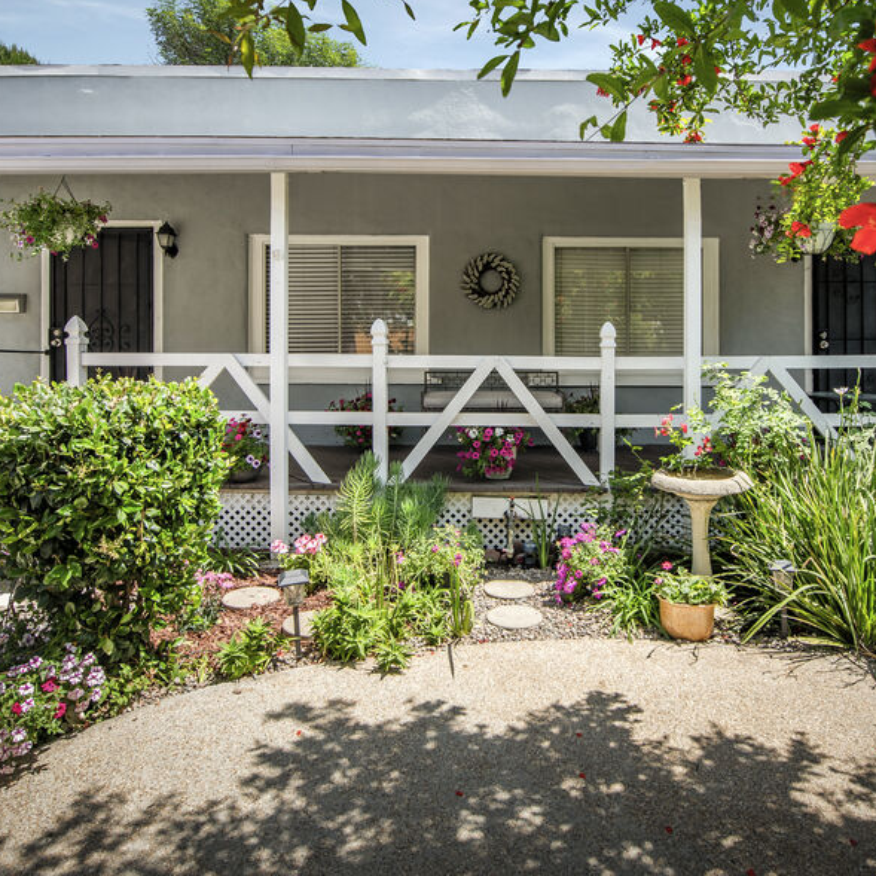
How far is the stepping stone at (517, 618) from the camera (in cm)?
436.3
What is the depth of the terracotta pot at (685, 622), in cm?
406.2
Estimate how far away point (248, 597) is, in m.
4.613
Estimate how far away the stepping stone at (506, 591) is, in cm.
479.3
